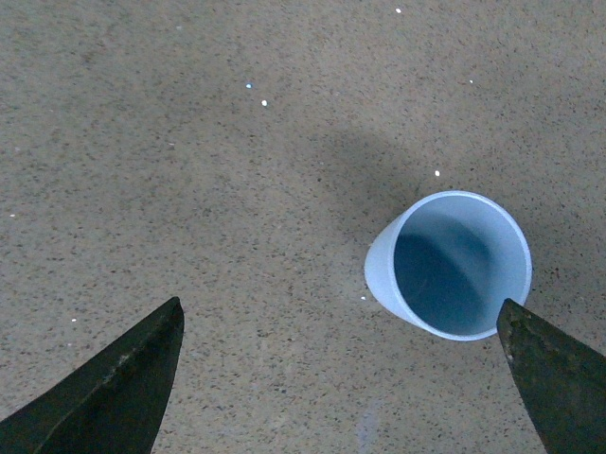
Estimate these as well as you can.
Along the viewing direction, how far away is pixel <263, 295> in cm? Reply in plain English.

Pixel <263, 295> sits about 28.2cm away.

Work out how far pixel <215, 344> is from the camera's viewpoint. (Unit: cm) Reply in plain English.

Estimated at 27.2cm.

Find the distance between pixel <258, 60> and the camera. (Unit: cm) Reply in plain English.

Maybe 31.6cm.

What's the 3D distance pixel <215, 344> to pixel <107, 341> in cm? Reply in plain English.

About 7.5cm.

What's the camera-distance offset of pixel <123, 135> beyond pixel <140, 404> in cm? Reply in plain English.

21.7cm behind.

